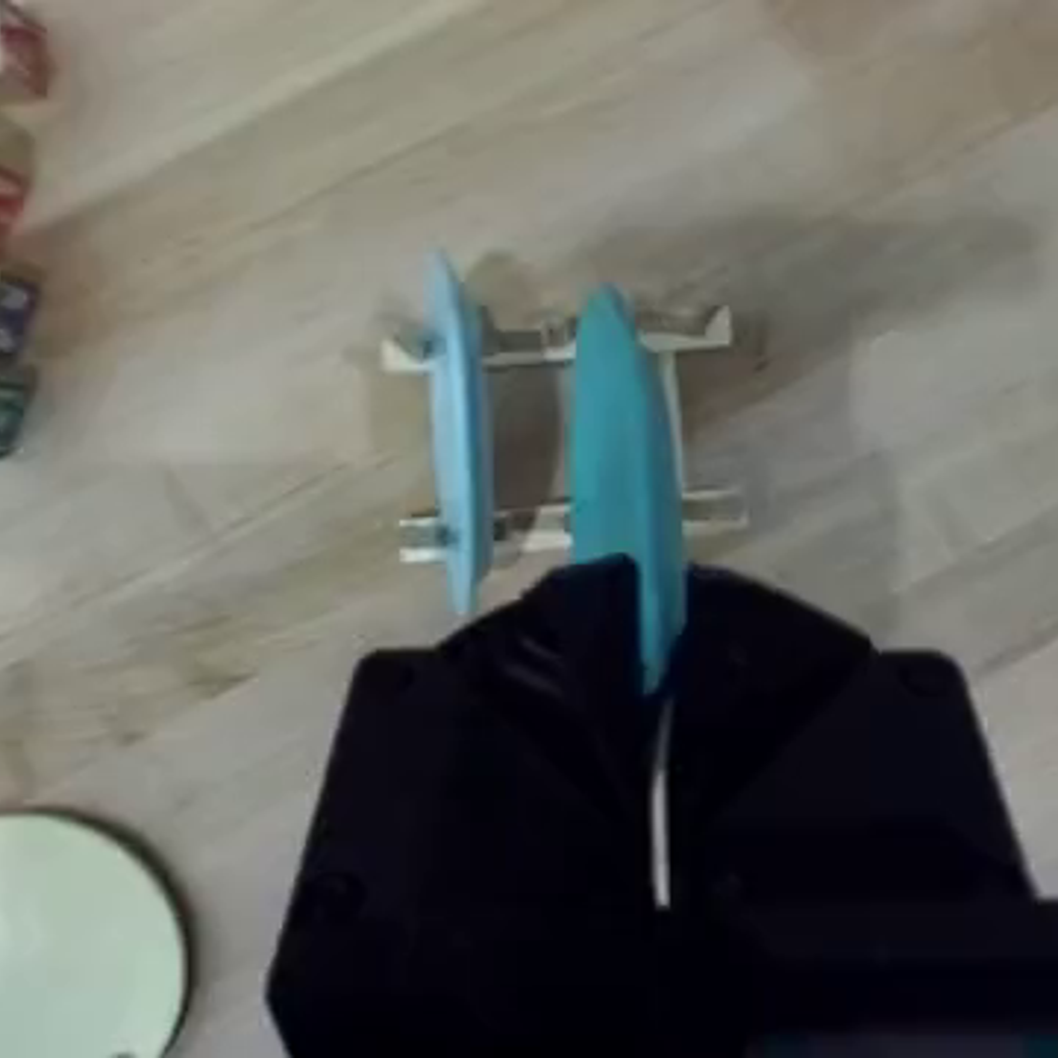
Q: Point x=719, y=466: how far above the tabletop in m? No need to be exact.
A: 0.00
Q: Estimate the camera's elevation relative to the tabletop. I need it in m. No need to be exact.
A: 0.41
